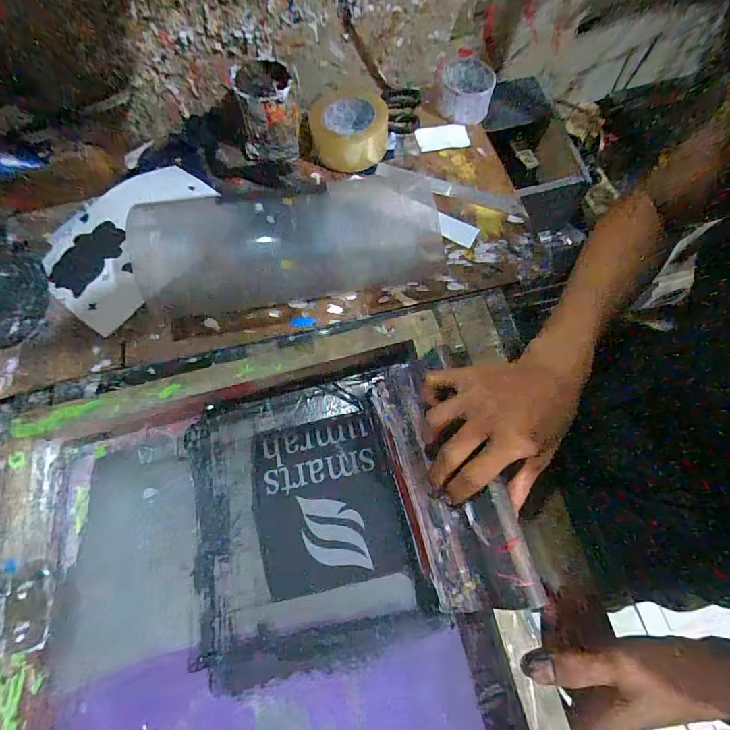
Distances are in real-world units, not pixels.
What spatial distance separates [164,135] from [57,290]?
0.293 m

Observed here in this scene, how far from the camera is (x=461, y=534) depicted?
1.050 ft

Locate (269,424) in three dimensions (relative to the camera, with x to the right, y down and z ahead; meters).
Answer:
(-0.107, 0.066, 0.433)

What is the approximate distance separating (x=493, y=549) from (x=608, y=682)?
4.41 inches

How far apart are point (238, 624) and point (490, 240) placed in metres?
0.528

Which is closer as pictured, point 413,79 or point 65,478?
point 65,478

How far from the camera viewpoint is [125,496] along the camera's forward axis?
414 millimetres

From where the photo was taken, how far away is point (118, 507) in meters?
0.410

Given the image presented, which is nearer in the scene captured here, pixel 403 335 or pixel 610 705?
pixel 610 705

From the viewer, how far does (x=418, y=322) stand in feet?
1.363

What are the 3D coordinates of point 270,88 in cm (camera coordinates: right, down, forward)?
(-12.8, -37.6, 52.4)

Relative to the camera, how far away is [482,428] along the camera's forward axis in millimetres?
299

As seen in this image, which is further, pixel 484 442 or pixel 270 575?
pixel 270 575

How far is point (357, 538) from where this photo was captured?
39.3 cm

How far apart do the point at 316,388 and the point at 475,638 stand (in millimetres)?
277

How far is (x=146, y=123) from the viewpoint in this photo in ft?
1.931

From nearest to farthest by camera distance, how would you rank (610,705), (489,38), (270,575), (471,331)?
(610,705), (270,575), (471,331), (489,38)

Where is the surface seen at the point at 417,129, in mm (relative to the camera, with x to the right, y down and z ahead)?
(82, -365, 597)

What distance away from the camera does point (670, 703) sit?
262 millimetres

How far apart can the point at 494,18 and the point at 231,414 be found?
2.265ft

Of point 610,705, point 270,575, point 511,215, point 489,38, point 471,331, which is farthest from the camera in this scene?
point 489,38

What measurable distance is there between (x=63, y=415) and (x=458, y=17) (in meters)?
0.743

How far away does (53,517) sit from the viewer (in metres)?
0.393
